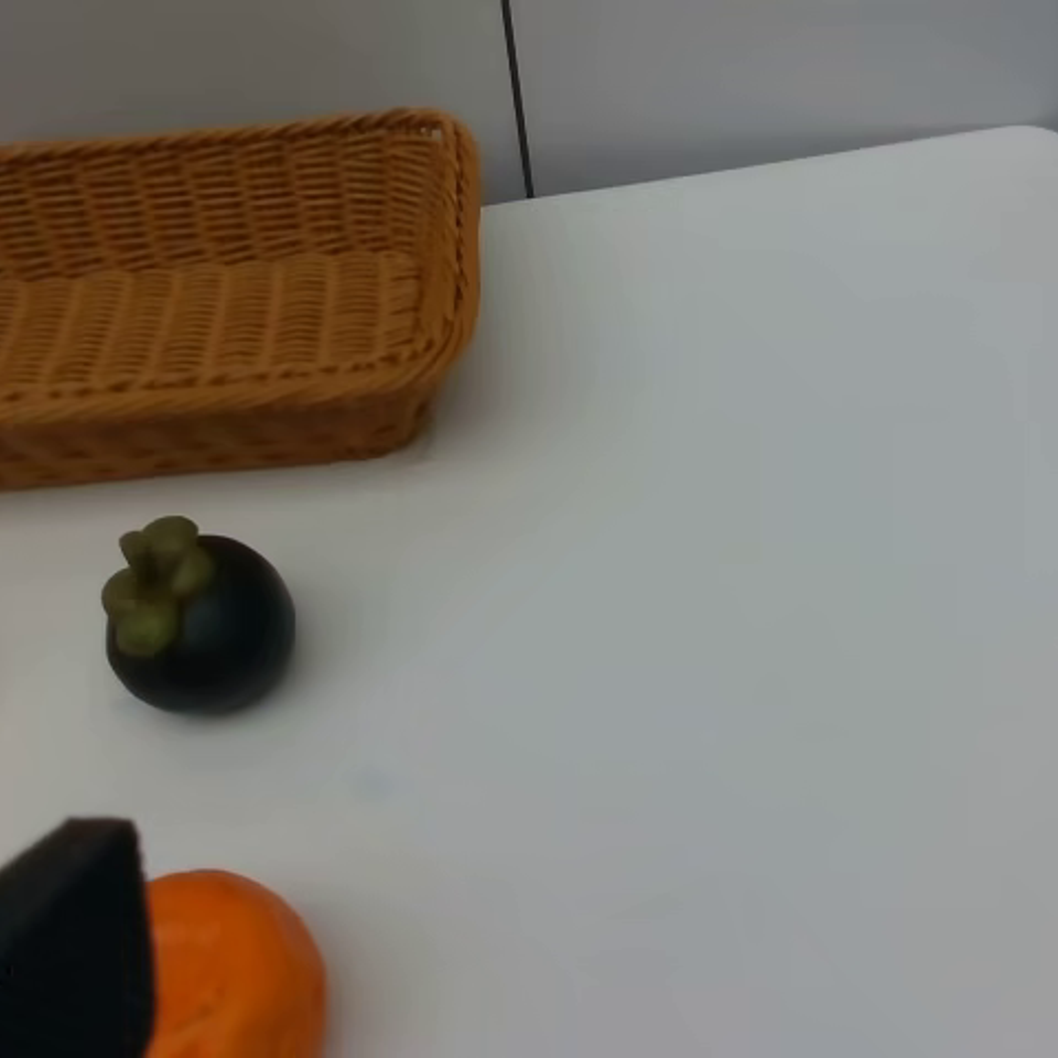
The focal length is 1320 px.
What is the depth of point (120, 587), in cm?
45.1
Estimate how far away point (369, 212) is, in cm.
65.1
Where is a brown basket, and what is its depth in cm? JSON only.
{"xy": [100, 309], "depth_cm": 64.7}
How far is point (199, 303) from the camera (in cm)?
64.4
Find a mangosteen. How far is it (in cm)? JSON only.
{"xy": [197, 607], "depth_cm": 44.3}
